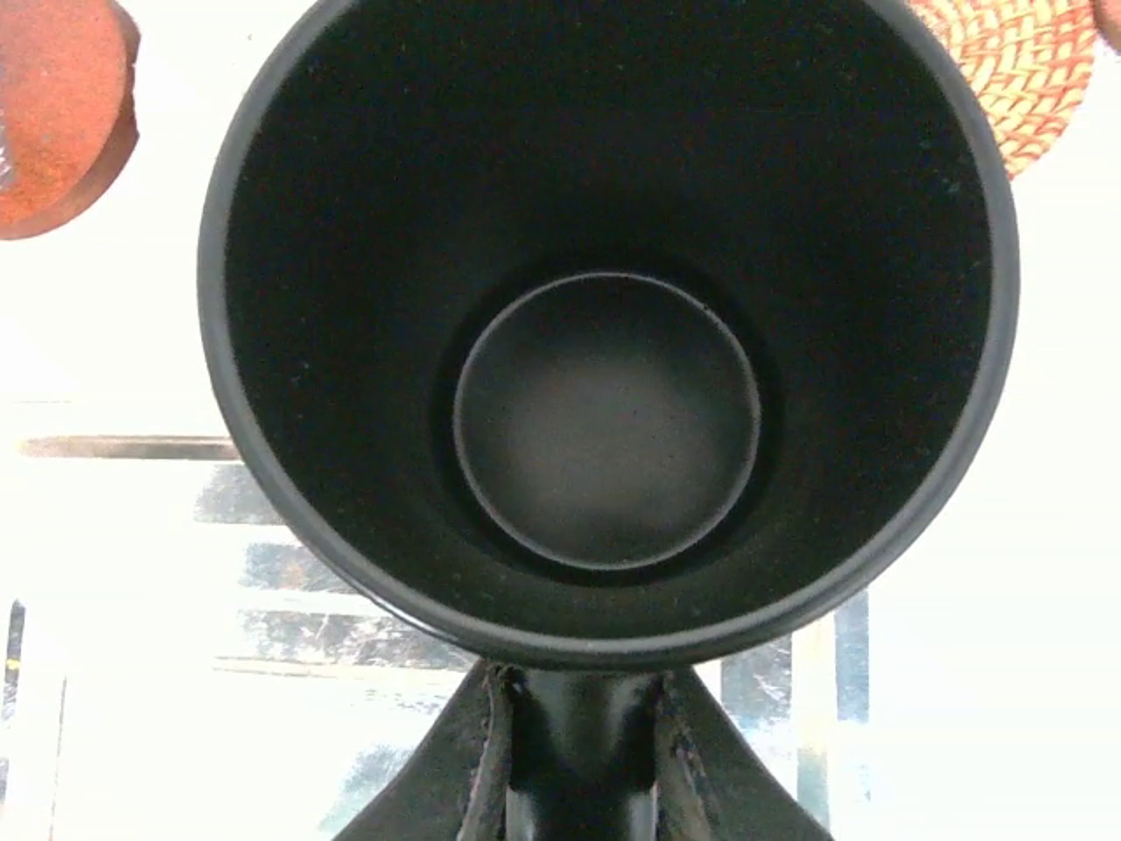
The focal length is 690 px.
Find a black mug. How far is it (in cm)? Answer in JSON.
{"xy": [608, 307], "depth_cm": 13.1}
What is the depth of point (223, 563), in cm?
23.0
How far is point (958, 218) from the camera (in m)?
0.071
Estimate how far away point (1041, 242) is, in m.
0.202
